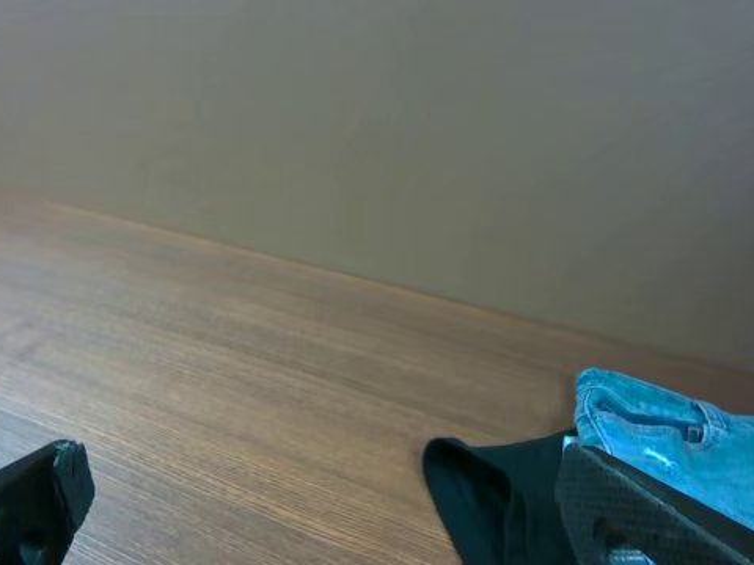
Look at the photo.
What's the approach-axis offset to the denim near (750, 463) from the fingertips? about 19.6 centimeters
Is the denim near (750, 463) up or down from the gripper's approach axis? down
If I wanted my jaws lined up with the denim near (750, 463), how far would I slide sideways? 29.3 centimeters right
